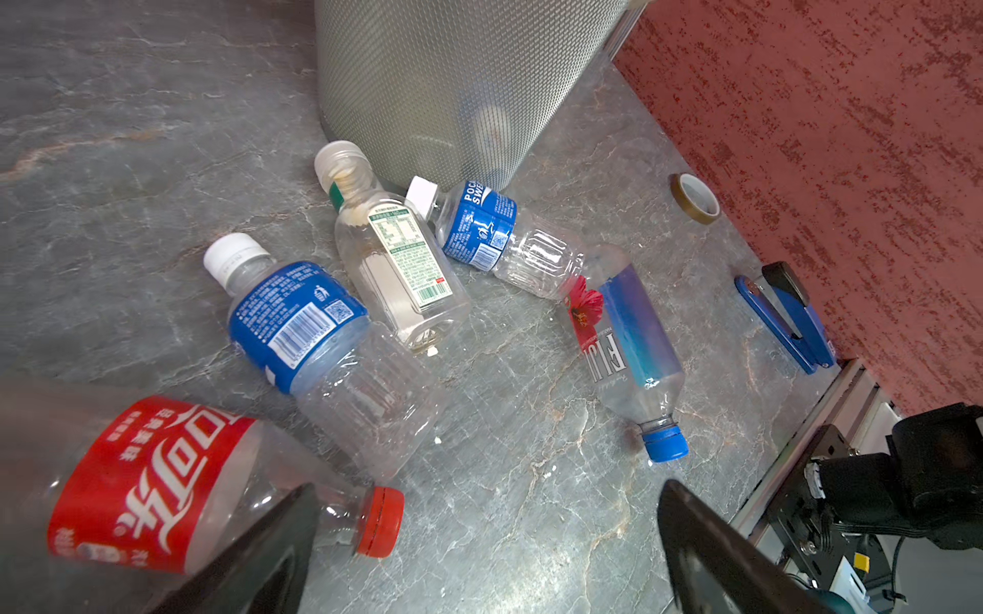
[request] If every pixel's x were replaced by width minus x, which side would the barcode blue-label bottle @ column 298, row 308 land on, right or left?
a) right
b) left
[reply] a) right
[request] After turning this image 90 degrees to the left, is the barcode blue-label bottle @ column 298, row 308 in the top or bottom half?
a) top
b) bottom
[reply] b) bottom
